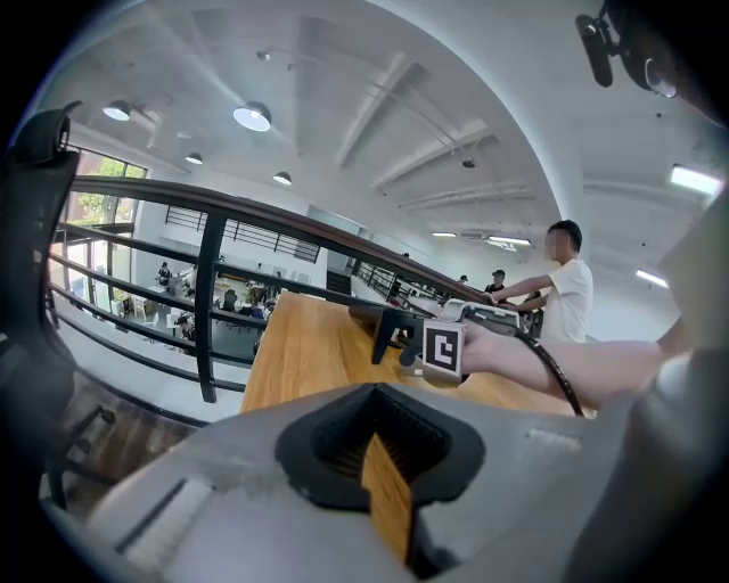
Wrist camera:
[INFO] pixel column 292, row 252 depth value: 225.2 inches
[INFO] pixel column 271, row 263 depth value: 211.1 inches
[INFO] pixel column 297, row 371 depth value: 8.9 inches
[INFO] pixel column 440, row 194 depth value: 168.5 inches
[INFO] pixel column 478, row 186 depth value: 124.8 inches
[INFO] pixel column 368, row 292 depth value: 198.8 inches
